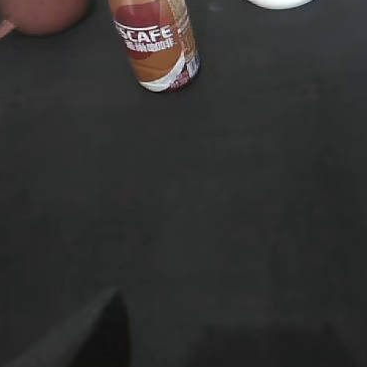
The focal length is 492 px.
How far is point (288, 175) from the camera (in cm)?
30.1
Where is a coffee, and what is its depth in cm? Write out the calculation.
Position in the image: (153, 43)
Edge pixels: (125, 47), (191, 30)
Span in pixels = √((191 - 125)² + (47 - 30)²) = 68 px
Real span ≈ 4.4 cm
Depth = focal length · real span / span in pixels = 492 · 4.4 / 68 = 31.8 cm
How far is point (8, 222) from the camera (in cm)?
30.5
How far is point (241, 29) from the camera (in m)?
0.387
